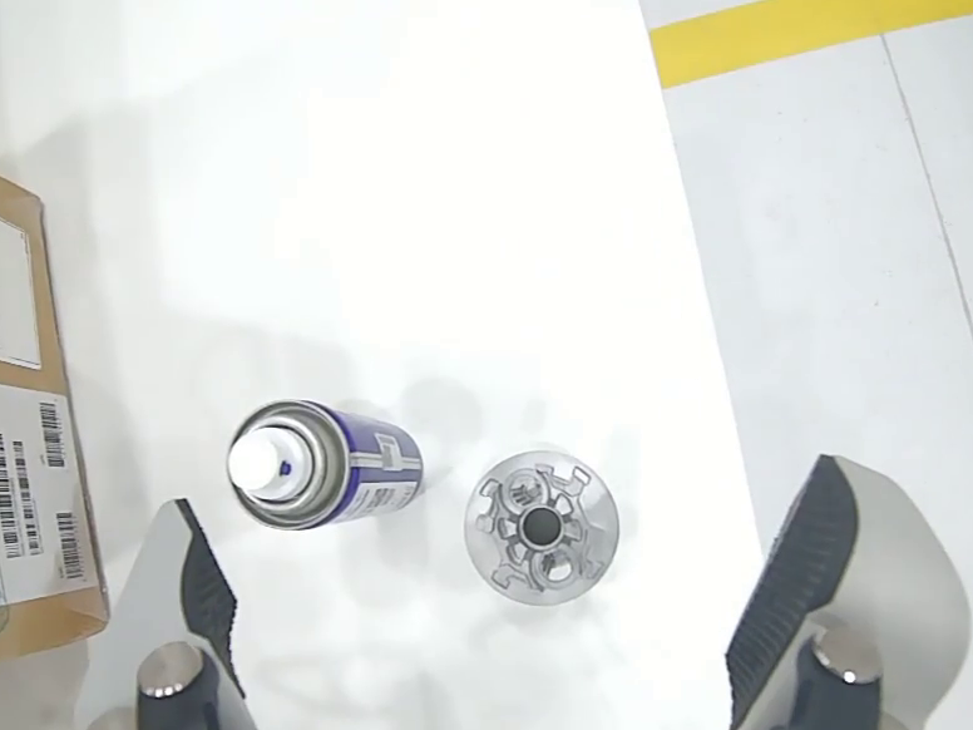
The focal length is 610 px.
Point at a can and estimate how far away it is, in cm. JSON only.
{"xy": [304, 464], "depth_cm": 19.3}
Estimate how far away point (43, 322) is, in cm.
30.4
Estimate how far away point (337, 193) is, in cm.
29.7
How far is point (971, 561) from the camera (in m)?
0.81
